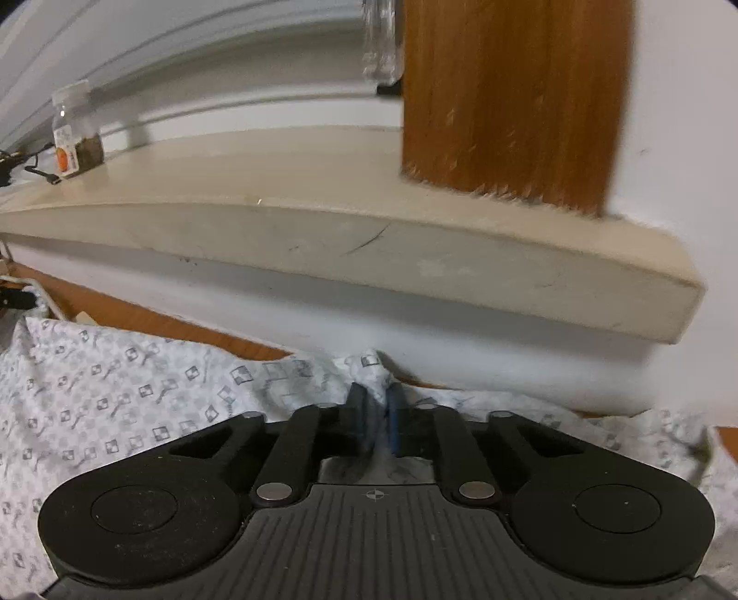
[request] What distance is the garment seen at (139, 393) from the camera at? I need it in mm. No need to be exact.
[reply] 170 mm
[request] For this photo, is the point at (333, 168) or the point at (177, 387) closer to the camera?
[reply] the point at (333, 168)
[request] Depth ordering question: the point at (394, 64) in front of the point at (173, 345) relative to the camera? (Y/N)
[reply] Y
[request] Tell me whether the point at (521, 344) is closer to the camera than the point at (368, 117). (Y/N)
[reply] Y
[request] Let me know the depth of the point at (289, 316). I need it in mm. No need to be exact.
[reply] 191 mm
